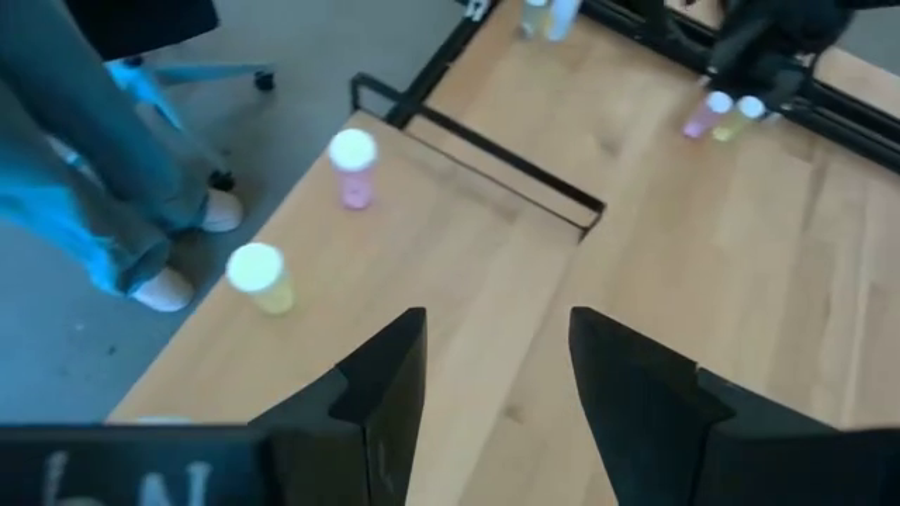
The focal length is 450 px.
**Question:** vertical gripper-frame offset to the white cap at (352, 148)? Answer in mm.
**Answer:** Up 17 mm

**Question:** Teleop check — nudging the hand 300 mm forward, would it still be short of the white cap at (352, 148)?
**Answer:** No

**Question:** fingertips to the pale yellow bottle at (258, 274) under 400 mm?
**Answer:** Yes

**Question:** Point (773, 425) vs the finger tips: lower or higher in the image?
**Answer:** Lower

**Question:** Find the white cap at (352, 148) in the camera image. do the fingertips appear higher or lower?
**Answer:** Lower

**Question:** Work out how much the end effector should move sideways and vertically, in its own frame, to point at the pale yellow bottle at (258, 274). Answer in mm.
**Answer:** Left 108 mm and down 38 mm

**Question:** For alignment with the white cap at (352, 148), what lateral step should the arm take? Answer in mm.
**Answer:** Left 68 mm

